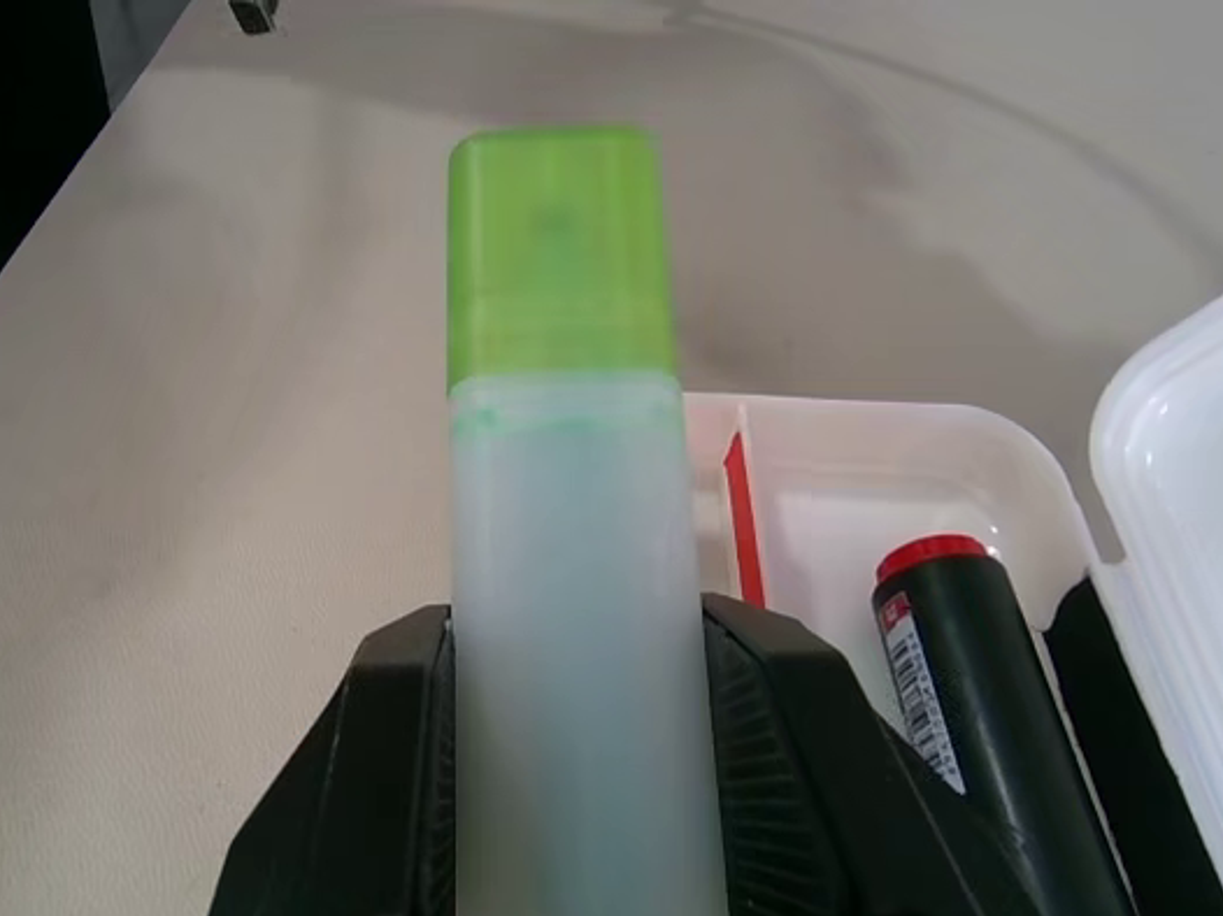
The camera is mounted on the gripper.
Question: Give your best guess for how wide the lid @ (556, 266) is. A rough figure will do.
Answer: 1 in

